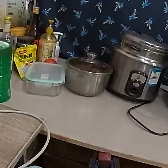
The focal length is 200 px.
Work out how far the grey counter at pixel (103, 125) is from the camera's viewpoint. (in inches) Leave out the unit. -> 24.1
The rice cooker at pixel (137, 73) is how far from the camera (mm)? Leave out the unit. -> 731
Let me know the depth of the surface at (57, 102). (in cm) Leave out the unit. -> 68.7
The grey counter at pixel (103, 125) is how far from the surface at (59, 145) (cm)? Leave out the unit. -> 15.1
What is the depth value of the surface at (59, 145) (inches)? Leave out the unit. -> 22.1
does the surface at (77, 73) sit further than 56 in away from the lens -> Nope
